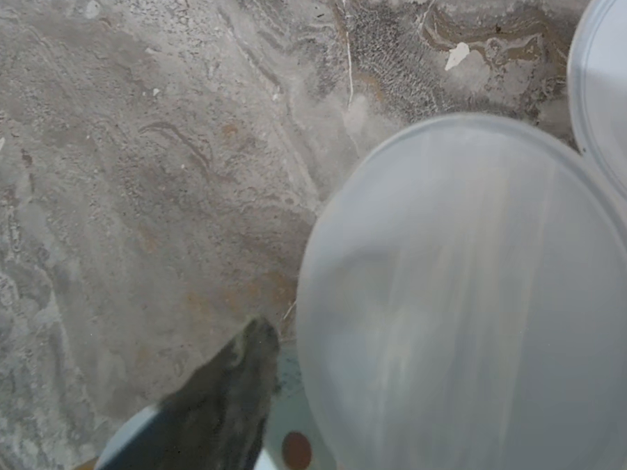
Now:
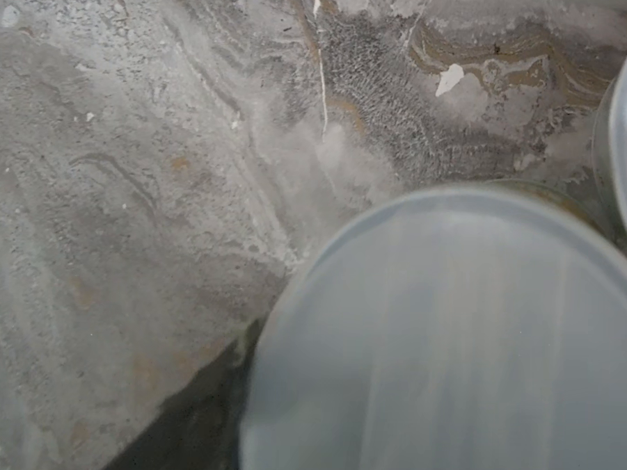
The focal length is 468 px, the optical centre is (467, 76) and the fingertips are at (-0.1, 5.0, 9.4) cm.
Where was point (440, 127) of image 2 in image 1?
[449, 96]
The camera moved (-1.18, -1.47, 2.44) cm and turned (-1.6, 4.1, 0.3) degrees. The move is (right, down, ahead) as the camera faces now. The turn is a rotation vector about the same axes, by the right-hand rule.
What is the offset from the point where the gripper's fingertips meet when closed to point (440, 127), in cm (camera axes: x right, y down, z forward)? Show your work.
Match in image 1: (449, 96)
Lens distortion: small
Corrected for the turn = (449, 96) rotated by (1.6, -4.1, -0.3) degrees = (415, 83)
Shift in y = 83 - 127 = -44 px
Pixels from centre = 83 - 76 = 7 px
Depth = (focal length * move down - pixels from centre * move ahead) / shift = (468 * (-1.47) - 7 * 2.44) / (-44) = (-687.96 - 17.08) / (-44) = -705.04 / (-44) = 16.0 cm
Right of the camera = (x - centre x) * depth / focal length = (440 - 467) * 16.0 / 468 = -0.9 cm
Down from the camera = (y - centre y) * depth / focal length = (127 - 76) * 16.0 / 468 = 1.7 cm
From the fingertips = (right, down, depth) - fingertips = (-0.9, 1.7, 16.0) - (-0.1, 5.0, 9.4) = (-0.8, -3.3, 6.6) cm
If I closed now, would that point be between the fingertips? no
